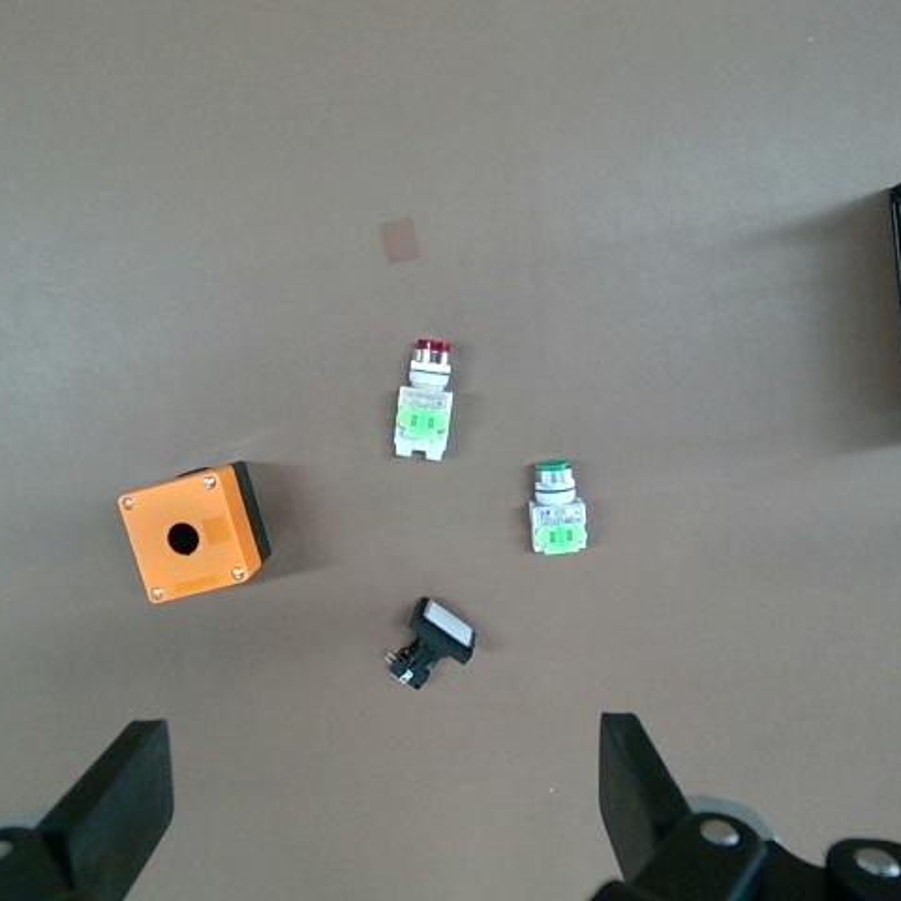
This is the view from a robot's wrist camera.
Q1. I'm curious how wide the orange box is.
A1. 88 millimetres

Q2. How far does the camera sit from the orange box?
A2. 505 millimetres

